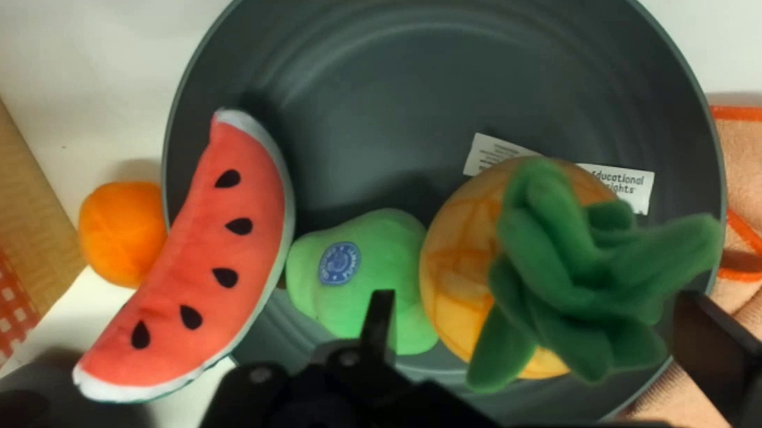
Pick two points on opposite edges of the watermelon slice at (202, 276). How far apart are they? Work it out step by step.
True size ≈ 12.3 cm
Endpoints: (133, 402), (275, 144)
Size in pixels = √((275 - 133)² + (402 - 144)²) = 294 px
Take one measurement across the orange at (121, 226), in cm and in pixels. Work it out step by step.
True size ≈ 5.2 cm
Endpoints: (119, 182), (126, 287)
Size in pixels = √((126 - 119)² + (287 - 182)²) = 105 px
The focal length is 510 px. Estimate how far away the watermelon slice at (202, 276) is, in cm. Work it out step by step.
Depth = focal length × true size / size in pixels = 510 × 12.3 / 294 = 21.3 cm
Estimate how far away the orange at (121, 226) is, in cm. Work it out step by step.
Depth = focal length × true size / size in pixels = 510 × 5.2 / 105 = 25.3 cm
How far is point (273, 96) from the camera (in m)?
0.231
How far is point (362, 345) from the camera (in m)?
0.123
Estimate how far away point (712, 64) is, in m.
0.219
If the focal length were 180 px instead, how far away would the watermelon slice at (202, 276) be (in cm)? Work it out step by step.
Depth = focal length × true size / size in pixels = 180 × 12.3 / 294 = 7.5 cm
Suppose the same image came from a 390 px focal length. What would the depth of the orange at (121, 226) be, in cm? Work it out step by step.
Depth = focal length × true size / size in pixels = 390 × 5.2 / 105 = 19.3 cm
